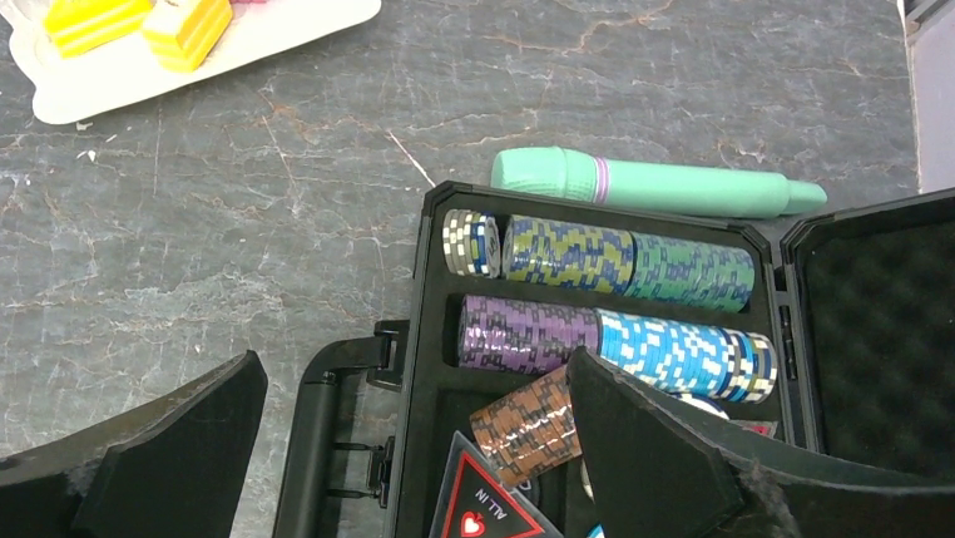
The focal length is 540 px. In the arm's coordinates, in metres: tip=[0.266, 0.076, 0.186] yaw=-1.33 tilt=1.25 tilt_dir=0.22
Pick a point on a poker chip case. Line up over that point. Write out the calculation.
Poker chip case: pixel (850, 306)
Spot straight below the gripper: (398, 427)
Error right in the picture ≈ 0.250 m
Error up in the picture ≈ 0.067 m
Picture right, in the arm's axes = (cos(yaw), sin(yaw)) = (cos(-1.33), sin(-1.33)) = (0.238, -0.971)
Picture up, in the arm's axes = (-sin(yaw), cos(yaw)) = (0.971, 0.238)
Move = error right × picture right + error up × picture up = 0.250 × (0.238, -0.971) + 0.067 × (0.971, 0.238) = (0.125, -0.227) m
Target = tip + move = (0.266, 0.076) + (0.125, -0.227) = (0.391, -0.151) m
Distance to move = √(0.125² + (-0.227)²) = 0.259 m
Lined up before the move (within 0.02 m)? 0.259 ≥ 0.02, so no
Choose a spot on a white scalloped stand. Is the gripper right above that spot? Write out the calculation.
White scalloped stand: pixel (112, 78)
Spot straight below the gripper: (398, 427)
Error right in the picture ≈ -0.202 m
Error up in the picture ≈ 0.242 m
Picture right, in the arm's axes = (cos(yaw), sin(yaw)) = (cos(-1.33), sin(-1.33)) = (0.238, -0.971)
Picture up, in the arm's axes = (-sin(yaw), cos(yaw)) = (0.971, 0.238)
Move = error right × picture right + error up × picture up = -0.202 × (0.238, -0.971) + 0.242 × (0.971, 0.238) = (0.187, 0.254) m
Target = tip + move = (0.266, 0.076) + (0.187, 0.254) = (0.453, 0.330) m
Distance to move = √(0.187² + 0.254²) = 0.315 m
Lined up (within 0.02 m)? 0.315 ≥ 0.02, so no
